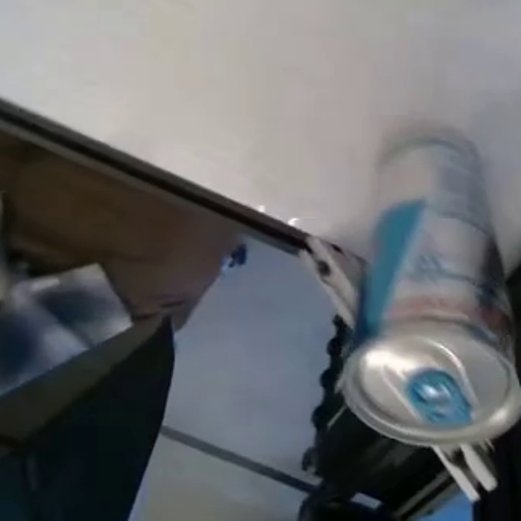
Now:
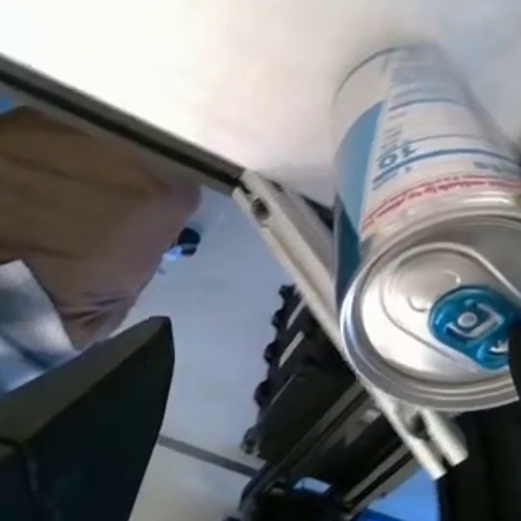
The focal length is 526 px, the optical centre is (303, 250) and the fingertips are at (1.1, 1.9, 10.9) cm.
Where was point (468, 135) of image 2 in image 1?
[476, 263]
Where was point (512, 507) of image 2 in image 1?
out of view
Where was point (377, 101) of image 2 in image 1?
[420, 196]
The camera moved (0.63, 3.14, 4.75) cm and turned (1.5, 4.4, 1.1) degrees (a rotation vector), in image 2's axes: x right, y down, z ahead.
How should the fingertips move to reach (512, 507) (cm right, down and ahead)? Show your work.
Same point in image 1: out of view, so can't triangulate
Depth: about 15.7 cm
Right of the camera = (x - centre x) * depth / focal length = (512 - 303) * 15.7 / 526 = 6.2 cm
Down from the camera = (y - centre y) * depth / focal length = (507 - 250) * 15.7 / 526 = 7.7 cm
Offset = (right, down, depth) - fingertips = (6.2, 7.7, 15.7) - (1.1, 1.9, 10.9) = (5.1, 5.8, 4.8) cm
If I closed now, would that point be between the fingertips? no
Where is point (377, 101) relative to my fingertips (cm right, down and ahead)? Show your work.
Same point in image 1: (420, 196)
Lens distortion: small
With the camera's turn undone = (420, 196) rotated by (-1.5, -4.4, -1.1) degrees = (377, 209)
Parallax in y = 209 - 101 = 108 px
Pixels from centre = 209 - 250 = -41 px
Depth = (focal length * move down - pixels from centre * move ahead) / parallax = (526 * 3.14 - (-41) * 4.75) / 108 = (1651.64 - (-194.75)) / 108 = 1846.39 / 108 = 17.1 cm
Right of the camera = (x - centre x) * depth / focal length = (377 - 303) * 17.1 / 526 = 2.4 cm
Down from the camera = (y - centre y) * depth / focal length = (101 - 250) * 17.1 / 526 = -4.8 cm
Offset = (right, down, depth) - fingertips = (2.4, -4.8, 17.1) - (1.1, 1.9, 10.9) = (1.3, -6.7, 6.2) cm
If I closed now, would that point be between the fingertips? no
